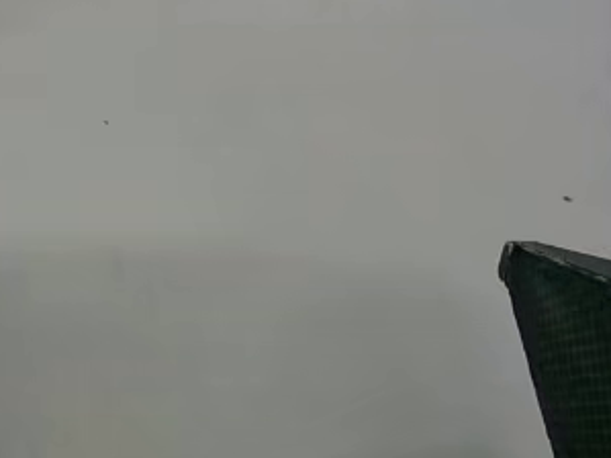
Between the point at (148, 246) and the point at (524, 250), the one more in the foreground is the point at (524, 250).
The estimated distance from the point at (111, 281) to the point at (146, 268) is 0.6cm.
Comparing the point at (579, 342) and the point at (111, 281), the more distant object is the point at (111, 281).
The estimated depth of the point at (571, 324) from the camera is 9.3cm.
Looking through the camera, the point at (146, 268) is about 13.1cm away.
